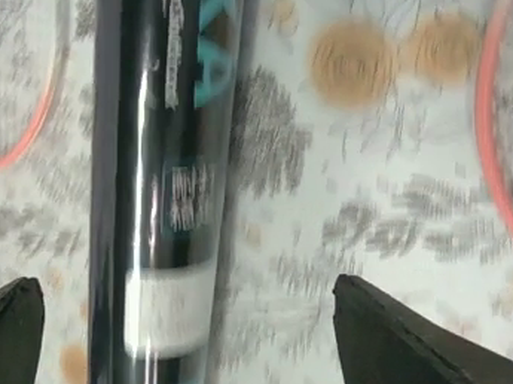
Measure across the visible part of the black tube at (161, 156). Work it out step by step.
Real size ≈ 6.4 cm
Opposite edges: (92, 154), (226, 158)
Apparent size = √((226 - 92)² + (158 - 154)²) = 134 px
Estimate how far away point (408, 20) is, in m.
0.266
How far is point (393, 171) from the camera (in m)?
0.285
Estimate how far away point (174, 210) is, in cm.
30.0
